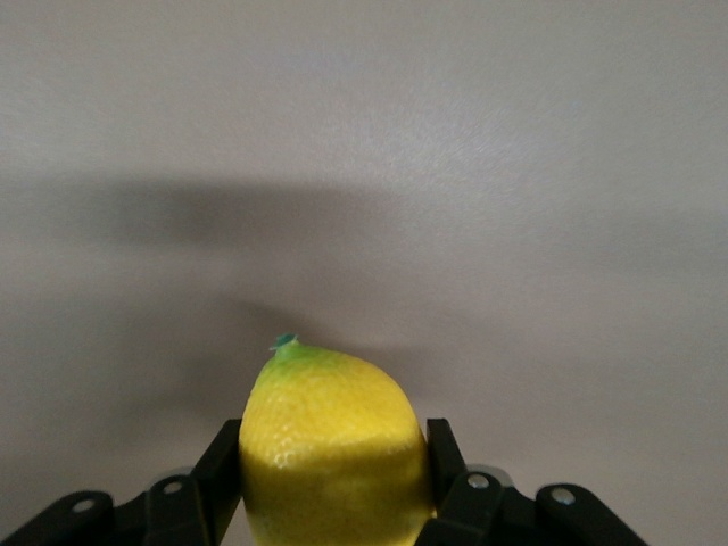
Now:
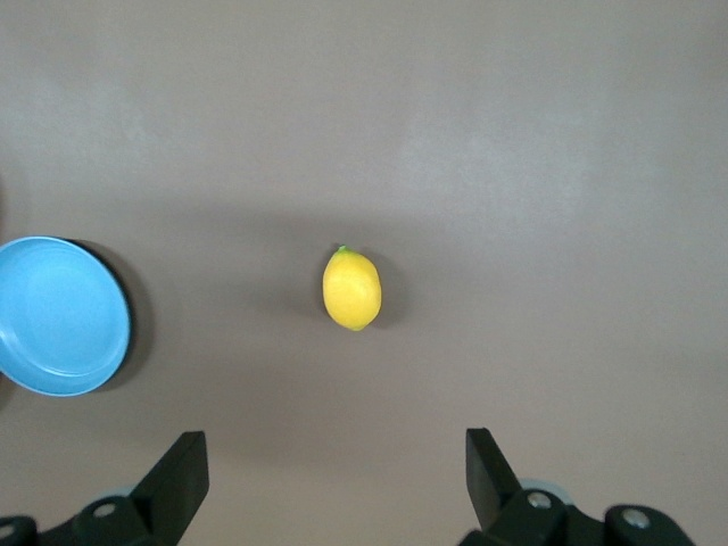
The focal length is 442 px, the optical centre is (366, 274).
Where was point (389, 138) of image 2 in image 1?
[389, 36]
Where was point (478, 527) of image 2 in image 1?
on the gripper
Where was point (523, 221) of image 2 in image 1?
[692, 220]
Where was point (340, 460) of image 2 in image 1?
out of view
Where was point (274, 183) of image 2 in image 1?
[111, 161]
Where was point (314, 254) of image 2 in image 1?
[226, 323]
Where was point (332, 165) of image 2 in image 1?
[253, 109]
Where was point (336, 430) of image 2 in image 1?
out of view
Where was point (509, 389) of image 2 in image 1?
out of view
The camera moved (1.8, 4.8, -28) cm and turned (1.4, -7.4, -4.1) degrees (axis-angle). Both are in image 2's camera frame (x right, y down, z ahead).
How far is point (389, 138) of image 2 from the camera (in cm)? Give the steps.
Match in image 1: (389, 36)
Lens distortion: small
With the camera's turn undone = (389, 36) rotated by (-1.4, 7.4, 4.1) degrees = (463, 50)
Shift in y = 50 - 138 = -88 px
Pixels from centre = 50 - 274 = -224 px
Depth = (focal length · move down - pixels from centre · move ahead) / shift = (442 · 4.8 - (-224) · (-28)) / (-88) = (2121.6 - 6272) / (-88) = -4150.4 / (-88) = 47.2 cm
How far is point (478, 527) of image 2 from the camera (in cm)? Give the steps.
Match in image 1: it moves with the camera, so can't triangulate
Depth ≈ 53.4 cm
